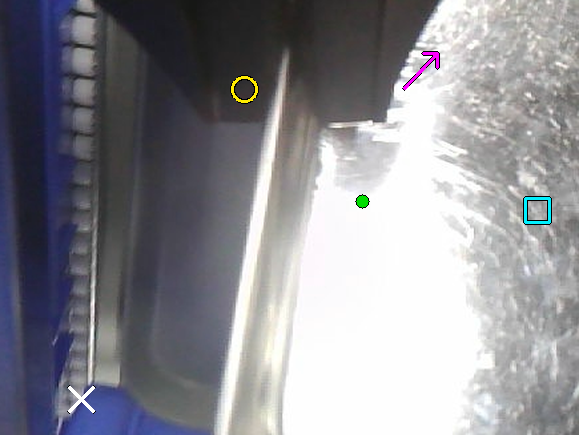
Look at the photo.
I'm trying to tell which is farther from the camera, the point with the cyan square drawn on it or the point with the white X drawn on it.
The point with the white X drawn on it
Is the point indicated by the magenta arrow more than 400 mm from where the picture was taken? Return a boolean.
False
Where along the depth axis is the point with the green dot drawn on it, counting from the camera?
162 mm
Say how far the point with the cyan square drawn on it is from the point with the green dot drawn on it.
45 mm
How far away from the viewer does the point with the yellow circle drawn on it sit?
100 mm
